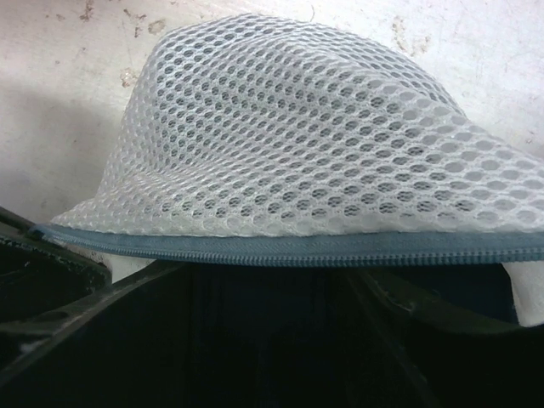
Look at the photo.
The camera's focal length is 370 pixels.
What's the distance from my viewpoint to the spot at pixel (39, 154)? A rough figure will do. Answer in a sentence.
Seen from the camera, the spot at pixel (39, 154) lies at a depth of 19 centimeters.
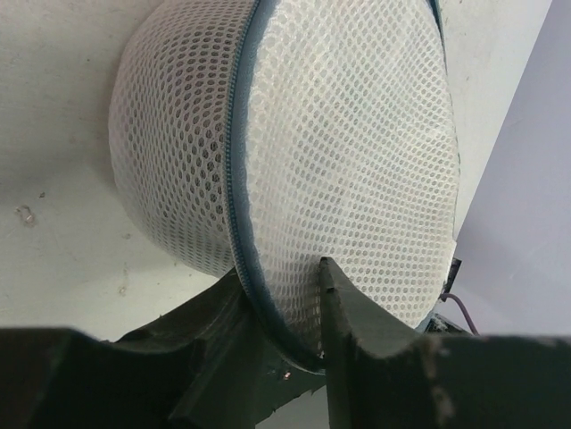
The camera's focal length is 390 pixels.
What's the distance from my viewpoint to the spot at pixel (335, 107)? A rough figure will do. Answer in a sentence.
Seen from the camera, the spot at pixel (335, 107) lies at a depth of 14 centimeters.
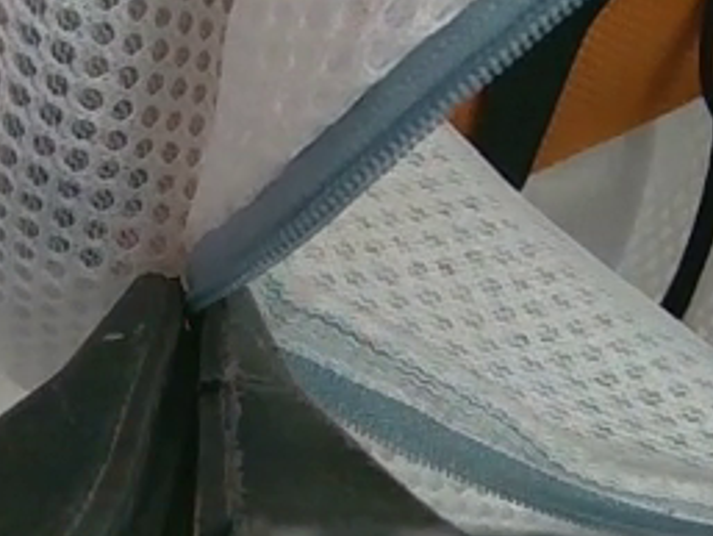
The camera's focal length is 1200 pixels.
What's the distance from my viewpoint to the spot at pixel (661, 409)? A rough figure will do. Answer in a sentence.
Seen from the camera, the spot at pixel (661, 409) lies at a depth of 17 centimeters.
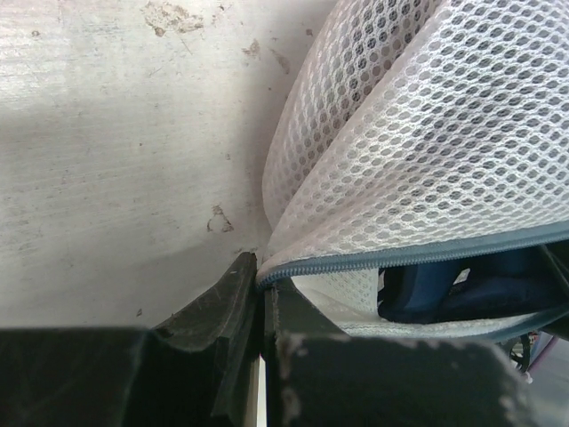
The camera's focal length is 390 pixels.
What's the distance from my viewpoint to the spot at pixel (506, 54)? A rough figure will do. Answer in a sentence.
Seen from the camera, the spot at pixel (506, 54) lies at a depth of 10 centimeters.
